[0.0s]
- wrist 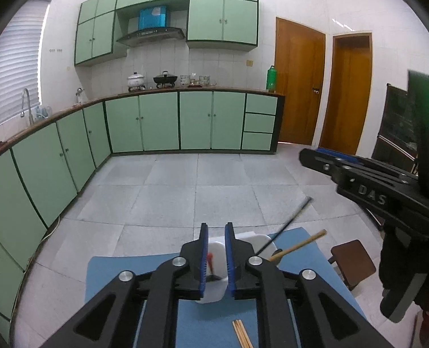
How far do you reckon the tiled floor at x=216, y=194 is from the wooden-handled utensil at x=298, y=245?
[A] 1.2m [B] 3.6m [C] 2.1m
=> A
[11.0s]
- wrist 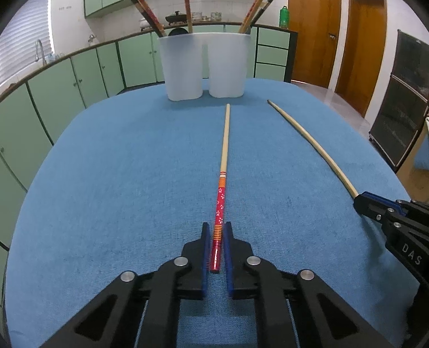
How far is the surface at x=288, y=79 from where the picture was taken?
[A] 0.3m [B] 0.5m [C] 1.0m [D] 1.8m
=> D
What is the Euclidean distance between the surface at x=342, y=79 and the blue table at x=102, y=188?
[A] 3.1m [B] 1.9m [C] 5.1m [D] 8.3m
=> A
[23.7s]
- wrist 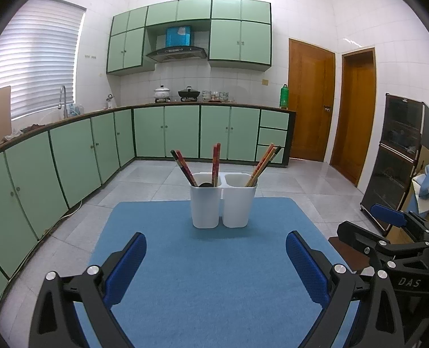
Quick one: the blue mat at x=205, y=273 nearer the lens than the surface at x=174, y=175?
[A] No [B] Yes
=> B
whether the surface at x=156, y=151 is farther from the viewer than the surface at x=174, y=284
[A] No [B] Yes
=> B
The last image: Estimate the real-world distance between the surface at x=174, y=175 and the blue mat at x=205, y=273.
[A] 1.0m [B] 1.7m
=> B
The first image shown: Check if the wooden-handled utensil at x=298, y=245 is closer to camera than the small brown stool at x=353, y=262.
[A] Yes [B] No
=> A
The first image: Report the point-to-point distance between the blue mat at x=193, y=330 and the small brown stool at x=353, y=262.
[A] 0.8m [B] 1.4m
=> A
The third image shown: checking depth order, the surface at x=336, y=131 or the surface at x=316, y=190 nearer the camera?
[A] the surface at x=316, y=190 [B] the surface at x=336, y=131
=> A
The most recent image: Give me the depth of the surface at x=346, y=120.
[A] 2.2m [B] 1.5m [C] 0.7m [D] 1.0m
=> A
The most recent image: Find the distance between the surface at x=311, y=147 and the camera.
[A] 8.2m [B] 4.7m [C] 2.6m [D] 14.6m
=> C
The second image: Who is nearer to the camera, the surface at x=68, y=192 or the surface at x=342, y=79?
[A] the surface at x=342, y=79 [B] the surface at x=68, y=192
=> B
